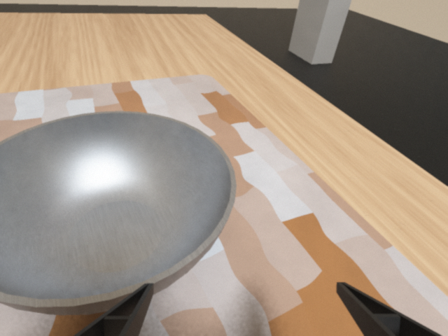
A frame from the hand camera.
Is the surface at column 269, row 215 nearer to the camera than the surface at column 367, row 96, or the other way round? -> The surface at column 269, row 215.
Check which of the surface at column 243, row 272 and the surface at column 367, row 188 is farther from the camera. -> The surface at column 367, row 188.
depth from camera for the bowl seen at column 106, row 208 -> 0.215 m.
From the surface at column 321, row 17, how far is the bowl seen at column 106, row 208? -> 2.846 m.
